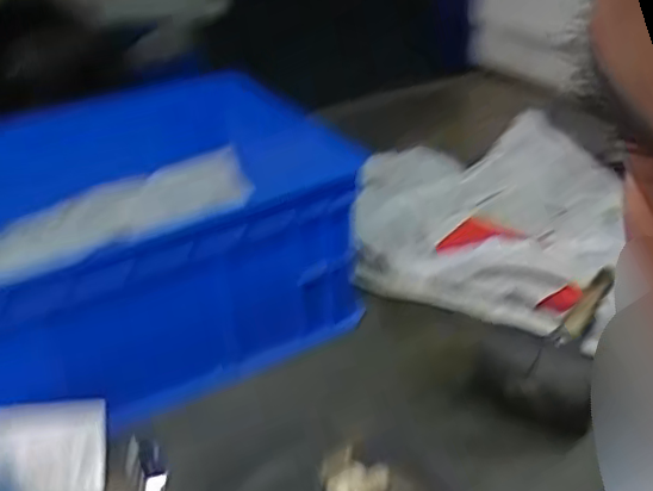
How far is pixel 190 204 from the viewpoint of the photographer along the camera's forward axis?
106.2 cm

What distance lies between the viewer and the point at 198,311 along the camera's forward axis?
2.228 feet

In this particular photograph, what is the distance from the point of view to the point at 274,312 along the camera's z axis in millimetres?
746

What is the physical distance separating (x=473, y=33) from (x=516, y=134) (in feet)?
1.83

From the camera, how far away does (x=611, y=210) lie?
946 millimetres

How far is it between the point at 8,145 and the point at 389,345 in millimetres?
504

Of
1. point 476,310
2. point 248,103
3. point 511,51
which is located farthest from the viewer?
point 511,51

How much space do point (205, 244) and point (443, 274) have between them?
13.54 inches

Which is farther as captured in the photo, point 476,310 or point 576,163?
point 576,163

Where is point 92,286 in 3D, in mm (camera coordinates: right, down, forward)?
(-197, 35, 589)

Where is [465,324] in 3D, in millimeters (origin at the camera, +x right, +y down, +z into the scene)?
(160, 91, 807)

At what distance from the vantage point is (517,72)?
4.977 ft

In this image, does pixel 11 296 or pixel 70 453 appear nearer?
pixel 11 296

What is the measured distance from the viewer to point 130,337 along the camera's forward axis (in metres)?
0.65

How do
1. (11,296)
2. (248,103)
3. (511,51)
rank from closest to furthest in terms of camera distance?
(11,296) → (248,103) → (511,51)

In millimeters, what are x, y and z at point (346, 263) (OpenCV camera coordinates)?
(22, 21, 778)

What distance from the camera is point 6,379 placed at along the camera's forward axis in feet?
1.96

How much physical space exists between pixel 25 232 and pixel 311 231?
16.57 inches

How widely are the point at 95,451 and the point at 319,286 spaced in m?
0.28

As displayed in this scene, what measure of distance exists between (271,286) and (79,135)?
348 millimetres

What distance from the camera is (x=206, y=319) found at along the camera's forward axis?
2.274 ft

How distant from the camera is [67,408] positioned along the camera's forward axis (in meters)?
0.64
